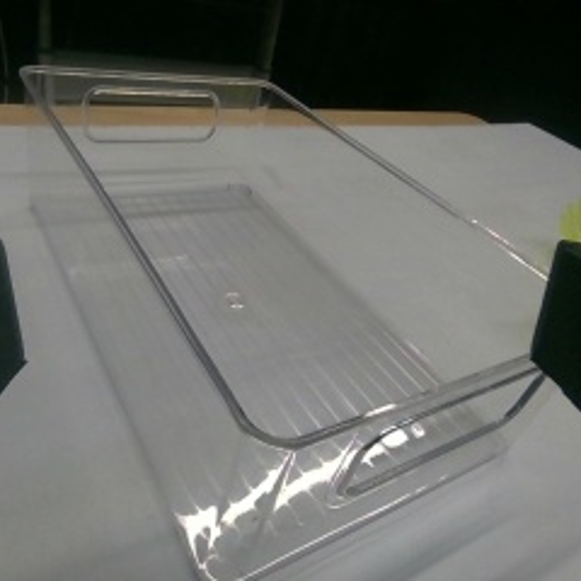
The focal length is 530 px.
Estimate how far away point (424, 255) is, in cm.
26.1
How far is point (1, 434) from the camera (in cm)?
18.8
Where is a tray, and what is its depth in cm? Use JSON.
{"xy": [308, 308], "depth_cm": 28.9}
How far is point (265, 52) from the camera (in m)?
1.581
